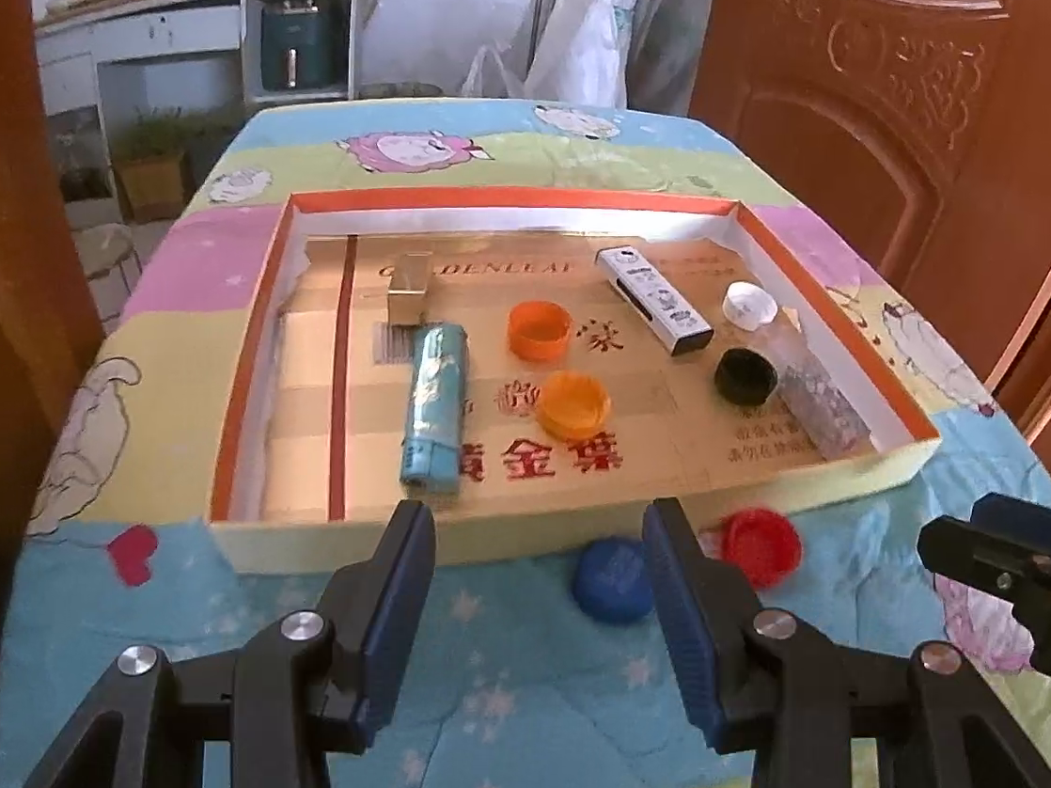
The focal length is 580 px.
If the blue cap @ (610, 578) and the black cap @ (746, 374) swapped places, would the blue cap @ (610, 578) end up closer to the camera than it is now? No
A card covers exactly one half of the image, left or right. Which half must it be if the part of the shallow orange-rimmed cardboard tray @ (248, 365) is hidden? Left
Suppose a fan blew on the white cap @ (748, 304) from the side that faces away from the centre of the picture. Which way would it get pushed, left or right? Left
Which half of the picture would contain the red cap @ (762, 545), right or left, after a flip that keeps the top and bottom edges where they are? Left
To focus on the blue cap @ (610, 578) instead of the black cap @ (746, 374), should a photographer set the lens nearer or farther? Nearer
